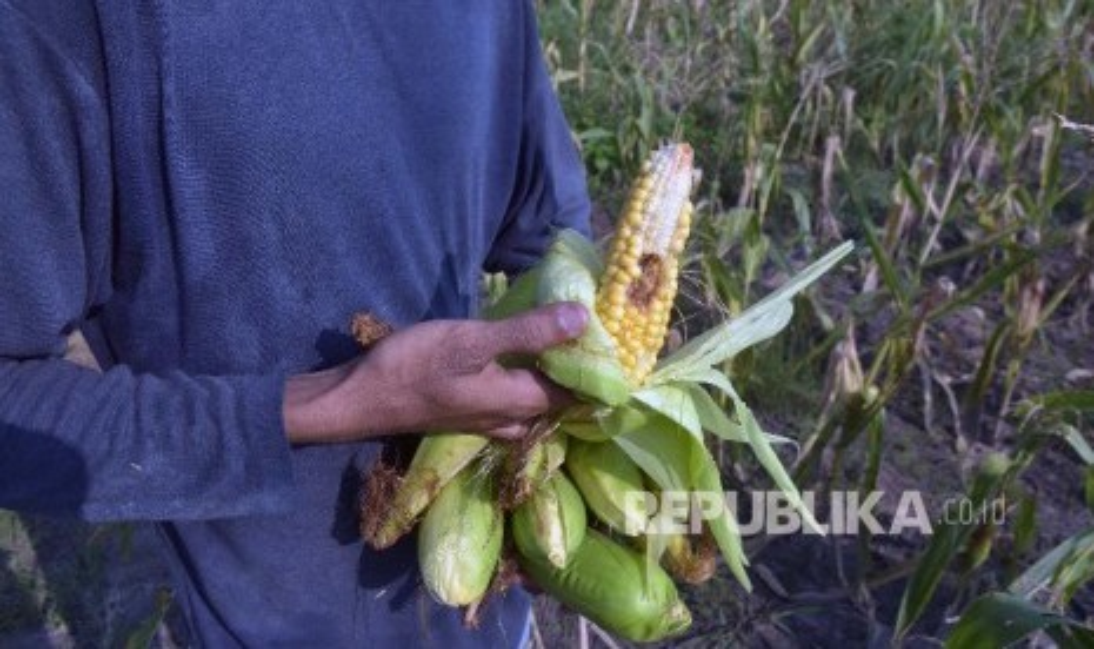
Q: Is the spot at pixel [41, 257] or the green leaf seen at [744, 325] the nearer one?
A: The spot at pixel [41, 257] is closer.
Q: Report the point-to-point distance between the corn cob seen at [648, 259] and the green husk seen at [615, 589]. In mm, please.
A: Around 196 millimeters.
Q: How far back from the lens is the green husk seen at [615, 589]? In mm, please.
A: The green husk seen at [615, 589] sits about 975 millimeters away.
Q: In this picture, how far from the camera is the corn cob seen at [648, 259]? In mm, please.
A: It's about 924 millimeters away.
